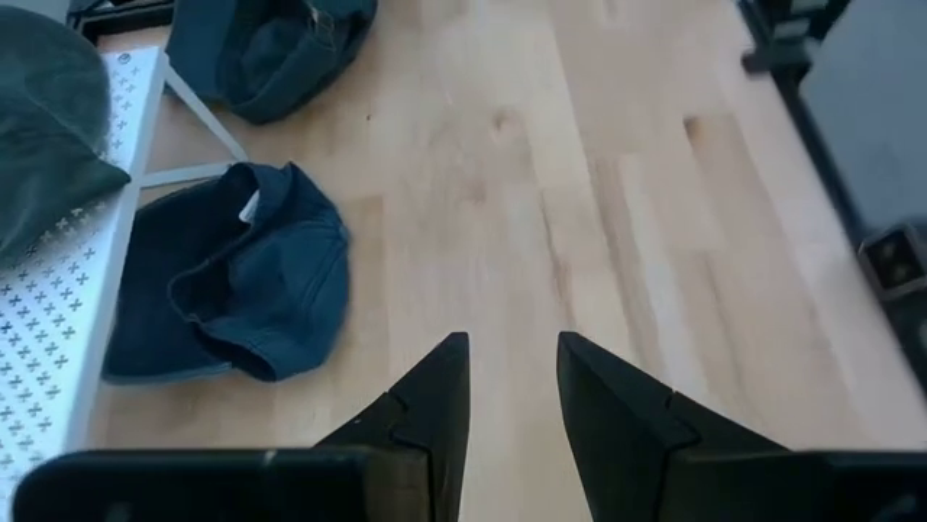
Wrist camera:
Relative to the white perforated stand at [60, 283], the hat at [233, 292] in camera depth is farther.
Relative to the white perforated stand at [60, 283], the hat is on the right in the image.
